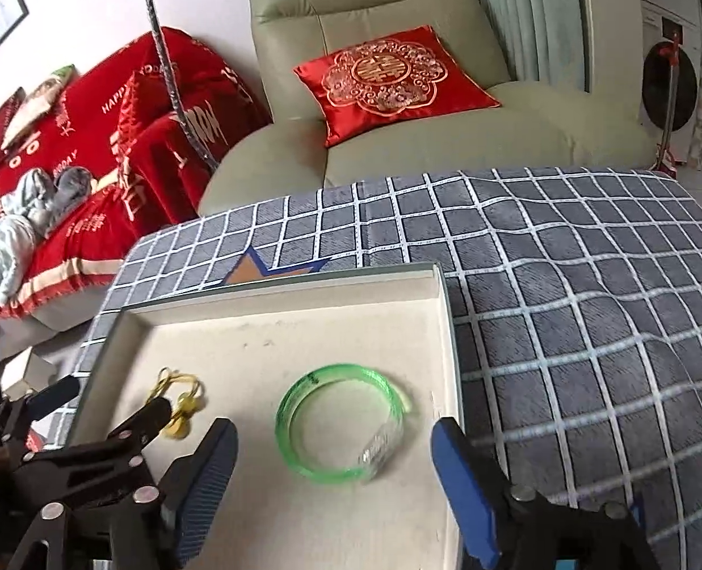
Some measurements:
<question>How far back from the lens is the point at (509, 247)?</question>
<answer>10.4 in</answer>
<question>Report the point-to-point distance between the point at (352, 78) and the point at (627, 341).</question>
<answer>31.6 in</answer>
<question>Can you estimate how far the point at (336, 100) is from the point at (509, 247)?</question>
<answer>26.1 in</answer>
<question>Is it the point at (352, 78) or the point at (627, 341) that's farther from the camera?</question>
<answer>the point at (352, 78)</answer>
